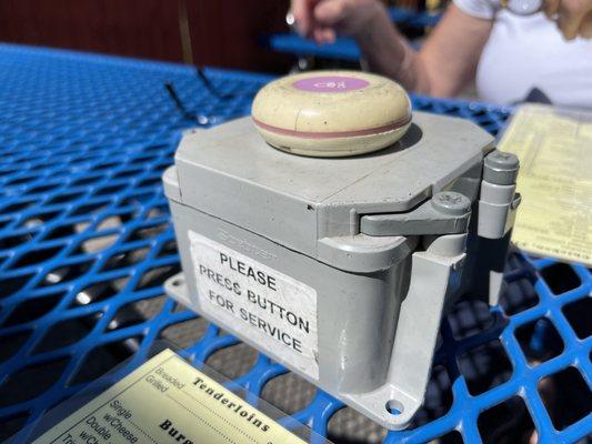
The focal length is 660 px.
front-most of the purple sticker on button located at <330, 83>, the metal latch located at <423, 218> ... metal latch
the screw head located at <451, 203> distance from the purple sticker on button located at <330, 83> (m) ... 0.079
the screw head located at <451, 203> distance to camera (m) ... 0.224
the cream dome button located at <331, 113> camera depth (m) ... 0.241
